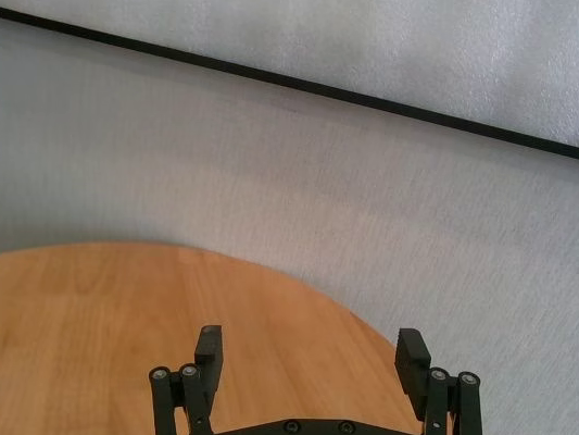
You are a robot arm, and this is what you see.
[request] Is it the case that the spot at pixel (570, 96) lies farther from the camera than the spot at pixel (433, 238)?
[reply] No.
[request] Which sits further from the lens, the spot at pixel (24, 54) or the spot at pixel (382, 85)?
[reply] The spot at pixel (24, 54).
[request] From this vantage point, how far off is the spot at pixel (563, 402), in centimetres?
[reply] Approx. 58.8 cm.
